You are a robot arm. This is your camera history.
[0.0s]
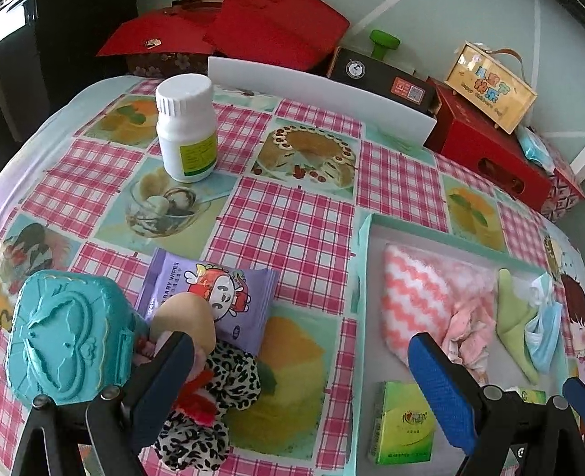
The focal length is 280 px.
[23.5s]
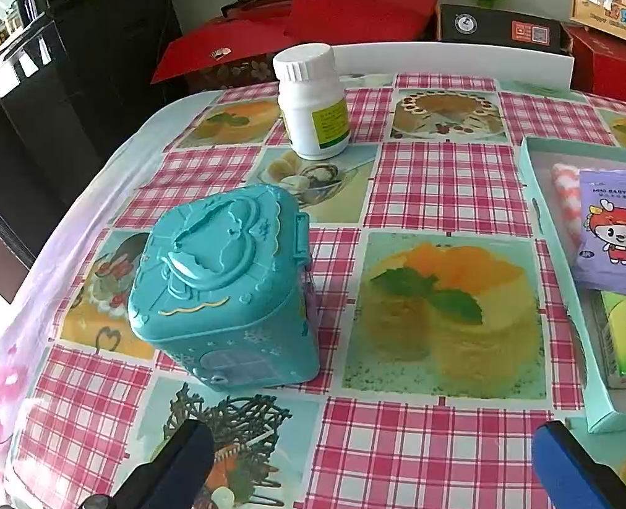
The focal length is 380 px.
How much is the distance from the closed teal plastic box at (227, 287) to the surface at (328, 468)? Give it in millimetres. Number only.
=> 99
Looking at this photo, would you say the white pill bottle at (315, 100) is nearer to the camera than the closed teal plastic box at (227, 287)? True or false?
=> false
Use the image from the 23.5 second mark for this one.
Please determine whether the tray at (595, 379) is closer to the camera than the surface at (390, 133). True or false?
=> true
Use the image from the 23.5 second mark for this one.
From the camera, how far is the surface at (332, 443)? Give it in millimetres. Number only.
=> 171
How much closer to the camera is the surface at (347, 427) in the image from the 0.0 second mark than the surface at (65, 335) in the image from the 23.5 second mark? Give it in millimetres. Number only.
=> 102
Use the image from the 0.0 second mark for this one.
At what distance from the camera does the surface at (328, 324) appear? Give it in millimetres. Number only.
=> 207
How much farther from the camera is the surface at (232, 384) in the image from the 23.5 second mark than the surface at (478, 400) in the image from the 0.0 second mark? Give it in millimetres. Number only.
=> 135
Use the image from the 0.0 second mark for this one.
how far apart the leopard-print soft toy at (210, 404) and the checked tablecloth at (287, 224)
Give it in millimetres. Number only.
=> 172
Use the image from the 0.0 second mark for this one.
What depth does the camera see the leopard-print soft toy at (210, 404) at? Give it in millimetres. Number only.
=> 119
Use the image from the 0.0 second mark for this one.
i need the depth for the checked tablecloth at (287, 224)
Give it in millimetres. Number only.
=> 256
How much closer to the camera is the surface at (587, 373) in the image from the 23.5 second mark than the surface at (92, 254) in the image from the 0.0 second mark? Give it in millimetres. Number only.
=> 61
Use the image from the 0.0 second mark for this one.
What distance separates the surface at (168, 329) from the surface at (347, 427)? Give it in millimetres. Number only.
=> 142
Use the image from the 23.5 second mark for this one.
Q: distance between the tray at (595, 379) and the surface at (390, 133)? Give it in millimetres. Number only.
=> 287
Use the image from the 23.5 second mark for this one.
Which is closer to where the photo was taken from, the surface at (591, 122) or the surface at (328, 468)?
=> surface at (328, 468)
